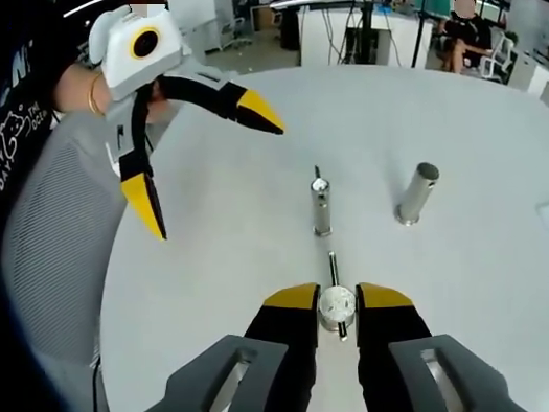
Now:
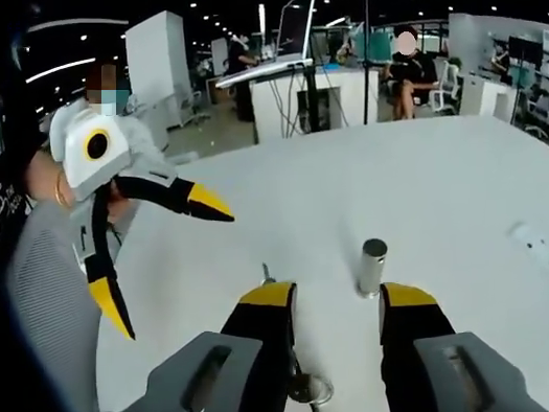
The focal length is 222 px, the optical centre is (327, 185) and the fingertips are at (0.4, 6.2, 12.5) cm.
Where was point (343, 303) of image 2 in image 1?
[382, 228]
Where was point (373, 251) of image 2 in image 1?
[427, 173]
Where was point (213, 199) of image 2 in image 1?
[265, 107]
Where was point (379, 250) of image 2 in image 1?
[432, 173]
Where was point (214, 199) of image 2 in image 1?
[266, 108]
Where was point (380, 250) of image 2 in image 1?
[433, 173]
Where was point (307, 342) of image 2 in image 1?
[345, 254]
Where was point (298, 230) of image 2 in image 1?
[345, 150]
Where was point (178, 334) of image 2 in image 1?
[207, 244]
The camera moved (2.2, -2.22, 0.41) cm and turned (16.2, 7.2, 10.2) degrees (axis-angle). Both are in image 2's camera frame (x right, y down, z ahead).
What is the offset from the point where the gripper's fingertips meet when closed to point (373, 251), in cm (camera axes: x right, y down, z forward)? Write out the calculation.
In image 1: (427, 173)
Lens distortion: too large to triangulate
Estimated depth ≈ 16.2 cm
Right of the camera ≈ 3.5 cm
Down from the camera ≈ 5.0 cm
From the fingertips = (right, down, depth) - fingertips = (3.5, 5.0, 16.2) - (0.4, 6.2, 12.5) = (3.1, -1.2, 3.7) cm
Between the fingers? no
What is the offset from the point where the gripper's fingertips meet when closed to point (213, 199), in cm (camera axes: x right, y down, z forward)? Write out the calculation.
In image 1: (265, 107)
Lens distortion: too large to triangulate
Estimated depth ≈ 17.9 cm
Right of the camera ≈ -10.1 cm
Down from the camera ≈ 1.2 cm
From the fingertips = (right, down, depth) - fingertips = (-10.1, 1.2, 17.9) - (0.4, 6.2, 12.5) = (-10.5, -5.0, 5.4) cm
Between the fingers? no
